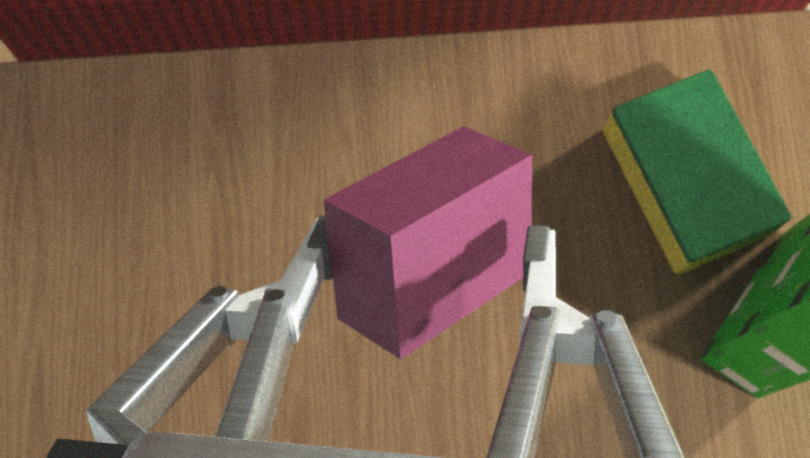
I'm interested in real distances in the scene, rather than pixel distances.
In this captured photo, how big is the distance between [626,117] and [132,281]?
1.007 ft

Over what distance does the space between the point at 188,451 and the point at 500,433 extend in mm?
64

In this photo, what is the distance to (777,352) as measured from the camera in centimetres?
52.6

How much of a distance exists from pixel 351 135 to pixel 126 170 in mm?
139

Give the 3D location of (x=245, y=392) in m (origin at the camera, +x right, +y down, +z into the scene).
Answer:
(-0.035, 0.036, 0.232)

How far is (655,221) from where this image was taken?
0.621 meters

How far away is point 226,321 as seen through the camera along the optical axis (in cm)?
26.4

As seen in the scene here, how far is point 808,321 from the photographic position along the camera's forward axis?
0.469m

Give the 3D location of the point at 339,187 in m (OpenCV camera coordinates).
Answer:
(-0.040, -0.025, 0.640)

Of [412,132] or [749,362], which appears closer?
[749,362]

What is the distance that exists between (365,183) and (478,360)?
0.347 meters

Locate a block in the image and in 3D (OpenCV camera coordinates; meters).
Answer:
(429, 238), at (0.006, 0.002, 0.269)

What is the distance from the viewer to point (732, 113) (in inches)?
24.27

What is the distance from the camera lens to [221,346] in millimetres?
264

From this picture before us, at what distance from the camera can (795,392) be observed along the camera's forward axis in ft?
1.991

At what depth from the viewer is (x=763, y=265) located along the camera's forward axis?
2.021 ft

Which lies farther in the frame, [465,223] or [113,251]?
[113,251]

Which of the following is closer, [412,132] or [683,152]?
[683,152]
